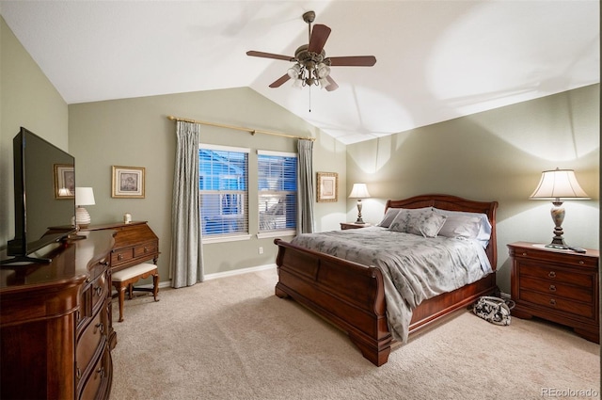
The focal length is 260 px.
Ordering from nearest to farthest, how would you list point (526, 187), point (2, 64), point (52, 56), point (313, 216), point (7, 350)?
point (7, 350) < point (2, 64) < point (52, 56) < point (526, 187) < point (313, 216)

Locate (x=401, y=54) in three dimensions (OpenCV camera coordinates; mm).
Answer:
(1119, -1629, 2859)

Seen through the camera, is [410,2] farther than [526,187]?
No

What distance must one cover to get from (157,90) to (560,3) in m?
4.31

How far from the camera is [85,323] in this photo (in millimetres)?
1268

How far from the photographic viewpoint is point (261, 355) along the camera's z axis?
214 centimetres

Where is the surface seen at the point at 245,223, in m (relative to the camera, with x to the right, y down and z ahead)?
(-0.99, 0.42, 4.52)

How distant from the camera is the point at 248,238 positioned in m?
4.51

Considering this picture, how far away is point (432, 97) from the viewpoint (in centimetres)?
346

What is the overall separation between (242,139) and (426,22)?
119 inches

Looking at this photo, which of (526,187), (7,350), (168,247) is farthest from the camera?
(168,247)

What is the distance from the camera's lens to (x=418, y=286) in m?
2.23

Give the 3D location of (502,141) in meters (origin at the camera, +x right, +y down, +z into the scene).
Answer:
(2.60, -0.75, 3.30)

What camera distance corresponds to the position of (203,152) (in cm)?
411

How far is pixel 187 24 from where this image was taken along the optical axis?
233cm

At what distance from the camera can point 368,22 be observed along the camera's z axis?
2.55m

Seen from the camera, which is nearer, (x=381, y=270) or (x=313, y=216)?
(x=381, y=270)

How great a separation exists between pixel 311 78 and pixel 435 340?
2.64 metres

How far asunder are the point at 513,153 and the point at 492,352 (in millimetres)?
2380

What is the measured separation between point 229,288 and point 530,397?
3.23 m

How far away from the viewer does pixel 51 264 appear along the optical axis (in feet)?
3.99

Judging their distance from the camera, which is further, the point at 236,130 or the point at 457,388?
the point at 236,130

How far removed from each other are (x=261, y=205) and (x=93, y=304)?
11.0 ft
